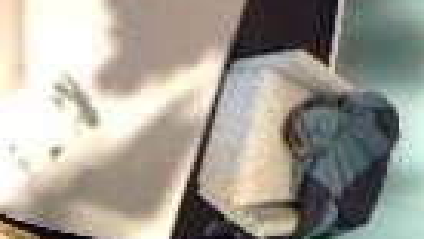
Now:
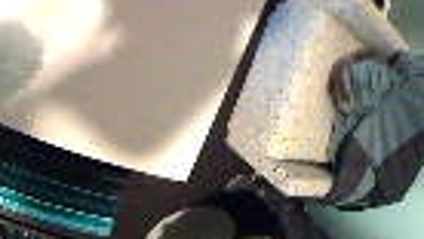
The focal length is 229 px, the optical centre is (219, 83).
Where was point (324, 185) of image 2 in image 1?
[290, 223]
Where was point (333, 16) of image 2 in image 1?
[280, 74]
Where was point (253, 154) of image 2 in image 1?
[224, 204]
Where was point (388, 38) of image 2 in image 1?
[333, 84]
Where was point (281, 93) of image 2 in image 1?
[240, 150]
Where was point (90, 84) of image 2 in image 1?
[87, 186]
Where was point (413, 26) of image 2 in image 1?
[364, 57]
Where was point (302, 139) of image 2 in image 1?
[266, 185]
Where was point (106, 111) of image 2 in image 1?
[100, 204]
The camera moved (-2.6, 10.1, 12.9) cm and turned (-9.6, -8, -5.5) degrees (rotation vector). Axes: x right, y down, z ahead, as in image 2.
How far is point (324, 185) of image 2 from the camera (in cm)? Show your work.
In image 1: (290, 223)
Lens distortion: too large to triangulate
Depth by eye: about 81.8 cm
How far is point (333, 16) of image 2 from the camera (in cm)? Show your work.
In image 1: (280, 74)
Lens distortion: too large to triangulate
Depth by eye: about 88.8 cm
